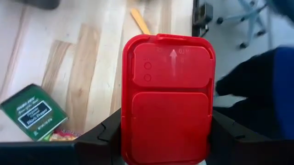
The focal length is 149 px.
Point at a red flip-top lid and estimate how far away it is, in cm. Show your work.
Location: (167, 95)
Endpoints: (121, 98), (212, 100)
Apparent size = √((212 - 121)² + (100 - 98)²) = 91 px
Real size ≈ 4.6 cm
Depth = focal length · real size / apparent size = 149 · 4.6 / 91 = 7.5 cm
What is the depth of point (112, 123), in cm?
7.5
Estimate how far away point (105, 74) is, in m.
0.316
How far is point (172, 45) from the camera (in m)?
0.073
